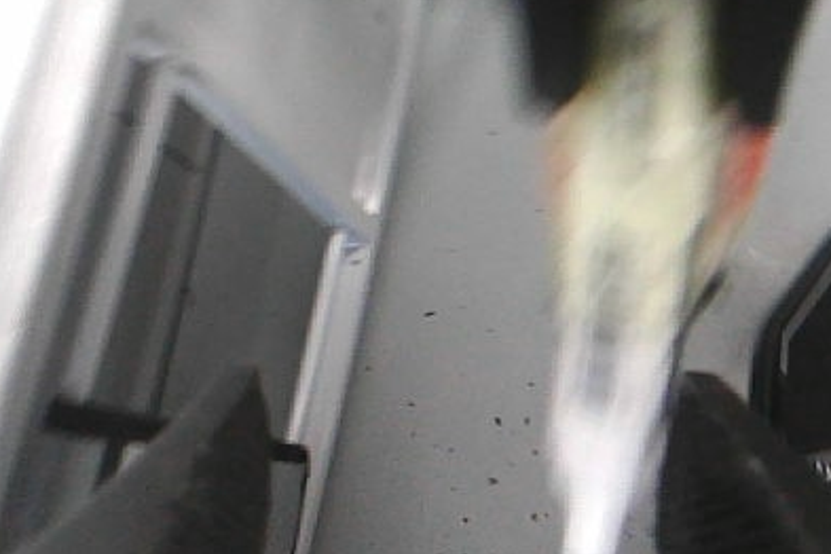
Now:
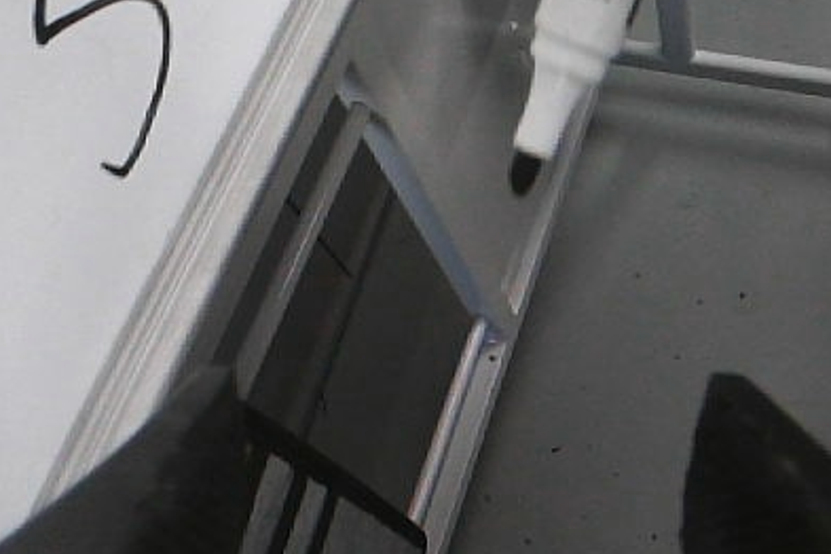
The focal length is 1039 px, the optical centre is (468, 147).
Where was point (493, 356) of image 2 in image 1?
[356, 260]
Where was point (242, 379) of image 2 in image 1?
[66, 388]
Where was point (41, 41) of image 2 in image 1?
out of view
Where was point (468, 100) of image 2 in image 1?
[290, 15]
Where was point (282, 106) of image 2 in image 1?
[50, 122]
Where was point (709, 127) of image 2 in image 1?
out of view
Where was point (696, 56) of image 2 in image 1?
out of view
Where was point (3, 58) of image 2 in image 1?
out of view
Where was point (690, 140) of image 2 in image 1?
out of view
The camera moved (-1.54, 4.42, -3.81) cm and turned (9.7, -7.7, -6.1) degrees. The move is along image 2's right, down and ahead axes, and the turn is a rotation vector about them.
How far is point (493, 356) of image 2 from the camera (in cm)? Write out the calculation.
Match in image 1: (356, 260)
Lens distortion: small
Without the rotation = (356, 260) rotated by (-9.7, 7.7, 6.1) degrees = (474, 436)
Parallax in y = 436 - 356 = 80 px
Pixels from centre = 436 - 147 = 289 px
Depth = (focal length · move down - pixels from centre · move ahead) / parallax = (1039 · 4.42 - 289 · (-3.81)) / 80 = (4592.38 - (-1101.09)) / 80 = 5693.47 / 80 = 71.2 cm
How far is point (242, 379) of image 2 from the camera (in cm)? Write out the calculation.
Match in image 1: (66, 388)
Lens distortion: small
Without the rotation = (66, 388) rotated by (-9.7, 7.7, 6.1) degrees = (171, 529)
Parallax in y = 529 - 379 = 150 px
Pixels from centre = 529 - 147 = 382 px
Depth = (focal length · move down - pixels from centre · move ahead) / parallax = (1039 · 4.42 - 382 · (-3.81)) / 150 = (4592.38 - (-1455.42)) / 150 = 6047.8 / 150 = 40.3 cm
